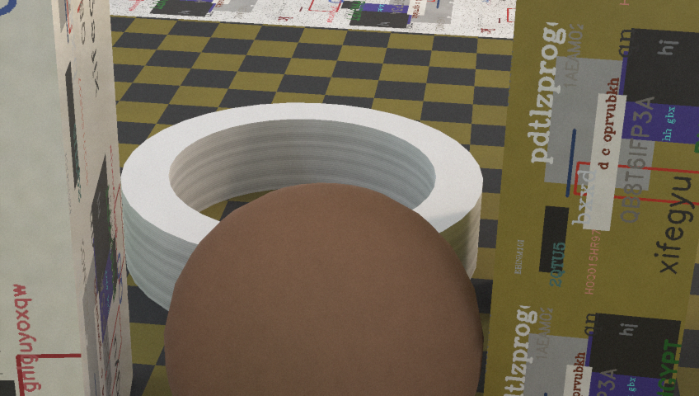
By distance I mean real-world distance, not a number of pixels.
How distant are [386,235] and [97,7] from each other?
72 millimetres

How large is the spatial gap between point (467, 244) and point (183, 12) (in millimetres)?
2197

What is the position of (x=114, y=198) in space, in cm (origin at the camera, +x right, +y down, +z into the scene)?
(-5.1, 0.0, 28.1)

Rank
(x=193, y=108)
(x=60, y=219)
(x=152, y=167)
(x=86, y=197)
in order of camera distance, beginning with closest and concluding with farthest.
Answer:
1. (x=60, y=219)
2. (x=86, y=197)
3. (x=152, y=167)
4. (x=193, y=108)

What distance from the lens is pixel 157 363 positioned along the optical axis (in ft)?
1.057

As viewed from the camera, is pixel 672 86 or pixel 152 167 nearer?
pixel 672 86

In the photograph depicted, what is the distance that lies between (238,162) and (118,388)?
0.129 metres

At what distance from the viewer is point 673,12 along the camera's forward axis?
0.734 feet

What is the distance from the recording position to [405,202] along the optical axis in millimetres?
397

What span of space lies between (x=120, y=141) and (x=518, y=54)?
0.778ft

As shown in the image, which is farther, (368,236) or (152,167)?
(152,167)

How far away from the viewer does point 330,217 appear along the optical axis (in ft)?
0.824

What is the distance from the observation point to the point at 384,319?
0.241 metres

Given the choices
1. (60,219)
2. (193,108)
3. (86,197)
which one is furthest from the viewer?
(193,108)

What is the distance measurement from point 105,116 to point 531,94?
0.291 ft

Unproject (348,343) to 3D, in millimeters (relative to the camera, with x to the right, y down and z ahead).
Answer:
(0, 27, 239)

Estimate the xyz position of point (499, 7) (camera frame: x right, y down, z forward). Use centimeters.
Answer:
(29.9, -37.7, 256.0)

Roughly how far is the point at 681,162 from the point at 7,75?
120mm

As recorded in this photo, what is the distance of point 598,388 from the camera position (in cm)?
26.0

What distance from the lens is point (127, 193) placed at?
0.353 m

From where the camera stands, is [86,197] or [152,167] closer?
[86,197]

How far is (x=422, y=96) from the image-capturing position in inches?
19.07

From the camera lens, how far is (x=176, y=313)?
0.842 feet
